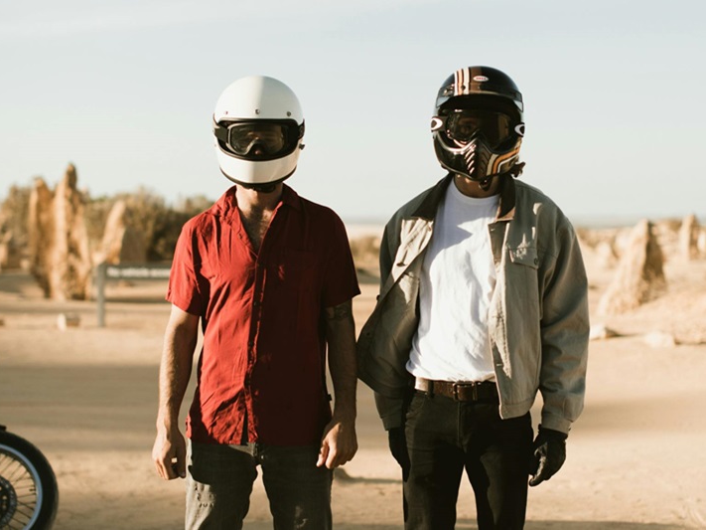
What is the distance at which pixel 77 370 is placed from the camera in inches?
512

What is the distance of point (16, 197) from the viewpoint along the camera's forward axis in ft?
147

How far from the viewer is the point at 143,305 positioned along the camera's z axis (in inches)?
847

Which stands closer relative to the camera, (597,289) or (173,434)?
(173,434)

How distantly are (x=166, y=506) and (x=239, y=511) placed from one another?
356 cm

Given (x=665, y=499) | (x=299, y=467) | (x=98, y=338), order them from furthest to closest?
(x=98, y=338), (x=665, y=499), (x=299, y=467)

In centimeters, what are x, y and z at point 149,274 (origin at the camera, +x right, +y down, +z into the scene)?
(-342, 17, 1742)

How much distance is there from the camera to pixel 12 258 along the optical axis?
32.4 meters

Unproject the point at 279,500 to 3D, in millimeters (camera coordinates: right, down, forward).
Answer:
(-246, 788, 3471)

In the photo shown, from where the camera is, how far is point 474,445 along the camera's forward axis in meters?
3.55

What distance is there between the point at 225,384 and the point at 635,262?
16.1 m

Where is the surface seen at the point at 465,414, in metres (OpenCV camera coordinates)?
(0.38, 0.51, 3.52)

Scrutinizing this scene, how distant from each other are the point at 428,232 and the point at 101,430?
648cm

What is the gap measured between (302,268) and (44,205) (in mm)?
20743

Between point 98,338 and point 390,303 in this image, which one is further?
point 98,338

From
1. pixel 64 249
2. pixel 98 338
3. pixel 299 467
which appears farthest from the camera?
pixel 64 249

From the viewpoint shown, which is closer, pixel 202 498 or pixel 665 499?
pixel 202 498

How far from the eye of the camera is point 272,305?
346cm

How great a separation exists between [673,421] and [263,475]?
746cm

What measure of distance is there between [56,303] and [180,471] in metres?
18.7

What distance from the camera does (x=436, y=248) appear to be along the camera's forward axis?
363 centimetres

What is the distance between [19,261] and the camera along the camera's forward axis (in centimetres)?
3267

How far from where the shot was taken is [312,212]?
3.60 metres
